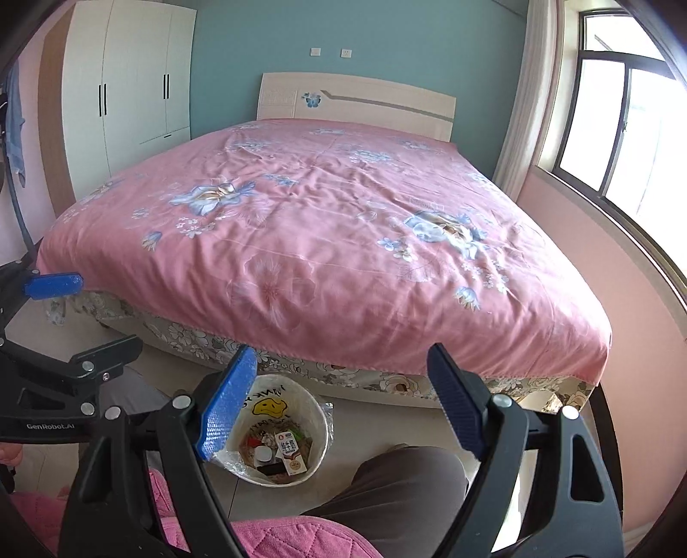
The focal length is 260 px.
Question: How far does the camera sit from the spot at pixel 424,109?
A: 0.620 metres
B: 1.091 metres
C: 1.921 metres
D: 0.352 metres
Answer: C

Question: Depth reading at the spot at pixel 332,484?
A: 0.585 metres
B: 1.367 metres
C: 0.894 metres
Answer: A

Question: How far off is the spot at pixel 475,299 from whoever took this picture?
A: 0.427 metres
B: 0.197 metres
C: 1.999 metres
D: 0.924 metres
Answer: A

